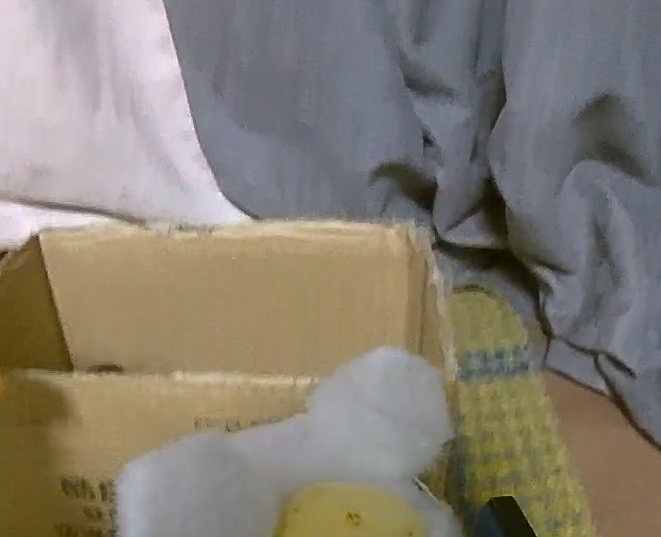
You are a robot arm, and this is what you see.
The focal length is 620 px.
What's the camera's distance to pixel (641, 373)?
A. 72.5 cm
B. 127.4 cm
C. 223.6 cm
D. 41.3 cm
D. 41.3 cm
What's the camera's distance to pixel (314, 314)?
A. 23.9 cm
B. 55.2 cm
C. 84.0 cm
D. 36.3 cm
D. 36.3 cm
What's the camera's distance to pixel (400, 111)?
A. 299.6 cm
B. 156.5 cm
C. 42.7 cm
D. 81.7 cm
C. 42.7 cm
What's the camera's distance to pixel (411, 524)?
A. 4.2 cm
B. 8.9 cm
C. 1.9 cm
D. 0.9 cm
B. 8.9 cm
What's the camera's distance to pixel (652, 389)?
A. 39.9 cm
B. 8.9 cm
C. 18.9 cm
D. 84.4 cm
A. 39.9 cm
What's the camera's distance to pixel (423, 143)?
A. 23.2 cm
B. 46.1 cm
B. 46.1 cm
